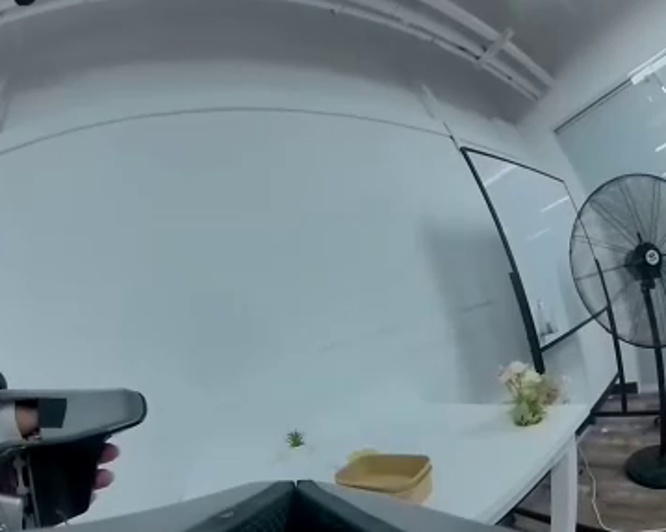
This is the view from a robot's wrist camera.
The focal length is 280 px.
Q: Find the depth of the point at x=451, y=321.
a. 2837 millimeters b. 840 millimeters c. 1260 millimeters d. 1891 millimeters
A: c.
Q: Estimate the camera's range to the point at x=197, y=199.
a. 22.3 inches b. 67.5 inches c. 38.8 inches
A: c.
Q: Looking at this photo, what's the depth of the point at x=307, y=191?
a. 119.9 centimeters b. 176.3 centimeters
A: a.
